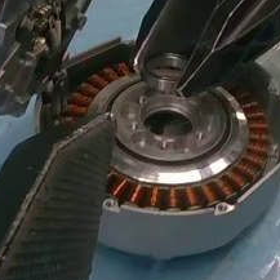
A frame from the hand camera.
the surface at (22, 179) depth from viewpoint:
0.08 m
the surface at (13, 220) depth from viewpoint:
0.07 m
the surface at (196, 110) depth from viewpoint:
0.19 m
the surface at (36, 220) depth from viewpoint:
0.07 m
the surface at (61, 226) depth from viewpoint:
0.08 m
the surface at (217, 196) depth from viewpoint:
0.17 m
